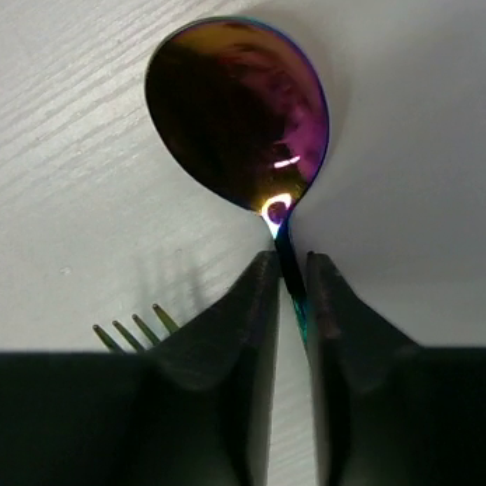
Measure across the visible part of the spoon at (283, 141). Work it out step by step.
Physical span ≈ 3.4 cm
Opposite edges: (216, 194), (327, 108)
Span in the image = √((327 − 216)² + (194 − 108)²) = 140 px
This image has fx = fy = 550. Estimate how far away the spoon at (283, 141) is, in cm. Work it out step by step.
Distance = focal length × physical span / span in the image = 550 × 3.4 / 140 = 13.4 cm
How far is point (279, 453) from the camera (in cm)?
17.0
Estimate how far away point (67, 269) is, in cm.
15.5
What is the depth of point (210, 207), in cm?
14.6
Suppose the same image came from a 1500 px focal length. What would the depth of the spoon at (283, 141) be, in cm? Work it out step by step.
Distance = focal length × physical span / span in the image = 1500 × 3.4 / 140 = 36.4 cm
